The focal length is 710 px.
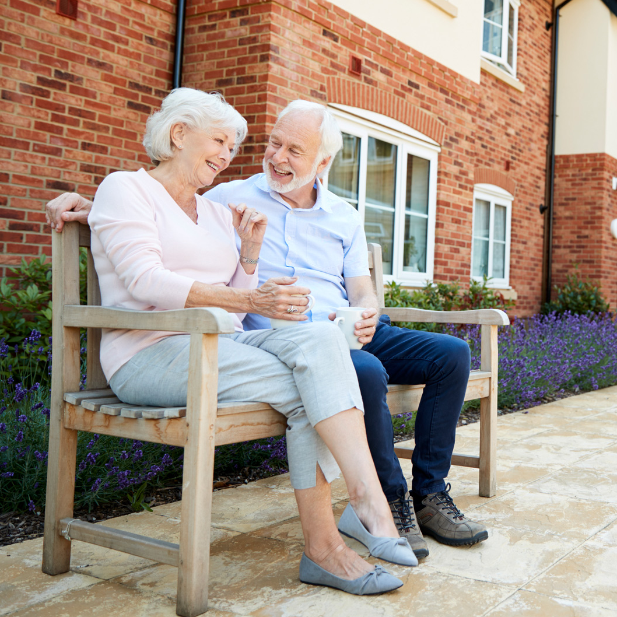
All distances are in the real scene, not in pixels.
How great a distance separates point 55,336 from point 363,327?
929 millimetres

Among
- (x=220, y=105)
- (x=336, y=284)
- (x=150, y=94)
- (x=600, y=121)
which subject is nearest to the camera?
(x=220, y=105)

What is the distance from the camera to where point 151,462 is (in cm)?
282

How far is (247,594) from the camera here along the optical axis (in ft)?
6.16

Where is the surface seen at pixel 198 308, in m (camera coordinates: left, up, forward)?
(0.27, 0.00, 1.73)

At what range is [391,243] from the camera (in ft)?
21.9

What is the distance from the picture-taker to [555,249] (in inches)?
412

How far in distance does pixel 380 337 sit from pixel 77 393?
3.64 feet

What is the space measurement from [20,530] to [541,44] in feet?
32.1

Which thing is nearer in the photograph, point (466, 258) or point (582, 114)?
point (466, 258)

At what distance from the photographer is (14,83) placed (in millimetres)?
4188

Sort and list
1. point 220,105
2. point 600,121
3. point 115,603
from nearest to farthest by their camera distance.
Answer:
point 115,603 < point 220,105 < point 600,121

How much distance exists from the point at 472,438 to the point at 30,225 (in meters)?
2.91

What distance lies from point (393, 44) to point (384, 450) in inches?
188

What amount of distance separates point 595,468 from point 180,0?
4.17m

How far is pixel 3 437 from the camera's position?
2.61m

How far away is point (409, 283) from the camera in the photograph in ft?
22.3

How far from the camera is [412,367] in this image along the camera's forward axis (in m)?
2.51

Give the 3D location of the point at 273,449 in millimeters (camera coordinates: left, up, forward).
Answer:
(164, -654, 3304)

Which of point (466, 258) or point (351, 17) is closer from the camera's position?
point (351, 17)

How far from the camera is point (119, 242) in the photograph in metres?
1.94

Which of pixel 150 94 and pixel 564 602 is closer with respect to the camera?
pixel 564 602

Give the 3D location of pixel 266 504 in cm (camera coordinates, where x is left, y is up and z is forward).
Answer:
(16, -75, 272)
